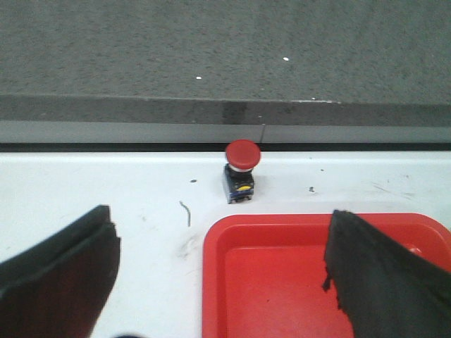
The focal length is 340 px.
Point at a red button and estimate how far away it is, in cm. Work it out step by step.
Pixel: (243, 155)
Edge pixels: (226, 154), (260, 154)
Size in pixels = 260 - 226 = 34 px
Physical size ~ 3.6 cm
Depth = focal length * physical size / size in pixels = 340 * 3.6 / 34 = 36.0 cm
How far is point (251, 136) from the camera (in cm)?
45.4
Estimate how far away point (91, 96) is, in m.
0.381
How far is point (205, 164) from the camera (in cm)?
44.9
